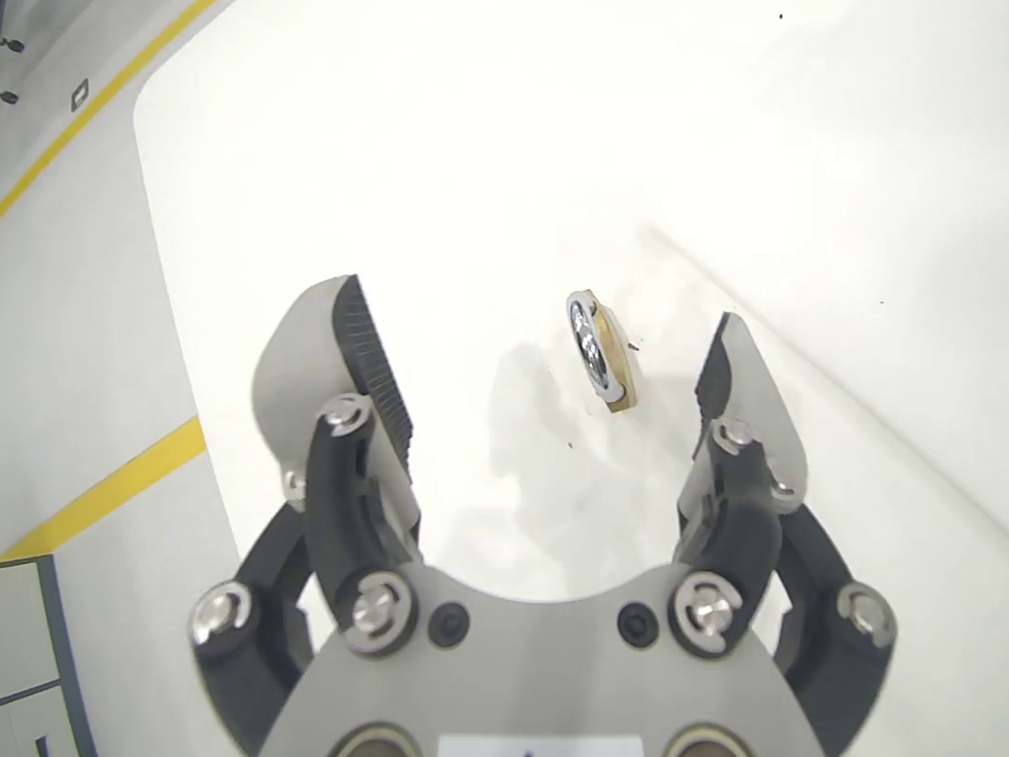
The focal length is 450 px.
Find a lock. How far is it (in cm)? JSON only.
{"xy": [602, 364], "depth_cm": 16.6}
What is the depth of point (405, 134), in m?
0.232
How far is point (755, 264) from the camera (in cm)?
17.8
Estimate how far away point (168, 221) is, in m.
0.272
